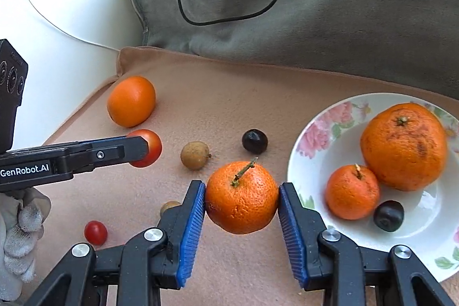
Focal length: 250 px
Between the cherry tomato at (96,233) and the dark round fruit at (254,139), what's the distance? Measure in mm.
Around 178 mm.
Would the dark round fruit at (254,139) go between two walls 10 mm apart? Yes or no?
No.
